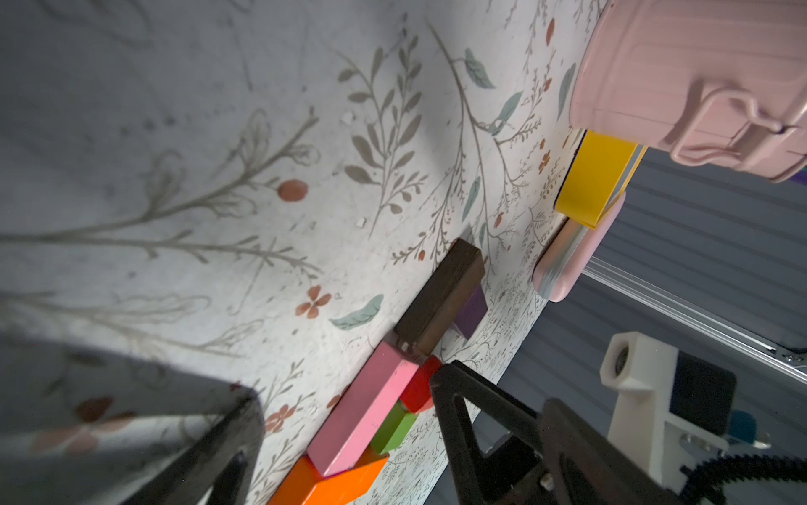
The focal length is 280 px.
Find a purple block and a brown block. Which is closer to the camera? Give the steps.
Purple block: at (472, 312), depth ≈ 19.4 cm
Brown block: at (421, 327), depth ≈ 14.4 cm
Compare the depths: 14.4 < 19.4
Closer: brown block
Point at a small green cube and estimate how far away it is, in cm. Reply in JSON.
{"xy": [399, 421], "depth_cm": 18.0}
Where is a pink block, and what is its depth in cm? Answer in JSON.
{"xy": [351, 425], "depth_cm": 13.5}
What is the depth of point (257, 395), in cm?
9.6
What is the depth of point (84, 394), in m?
0.058
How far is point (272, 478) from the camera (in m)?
0.126
